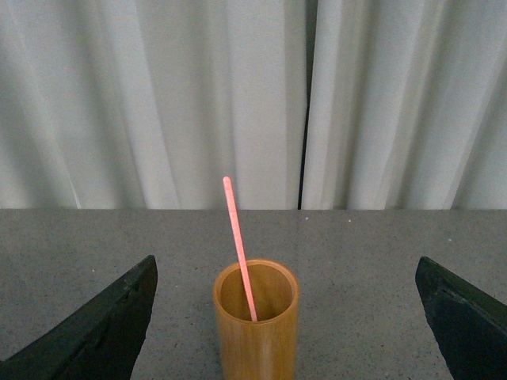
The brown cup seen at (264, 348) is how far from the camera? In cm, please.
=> It's roughly 27.1cm from the lens.
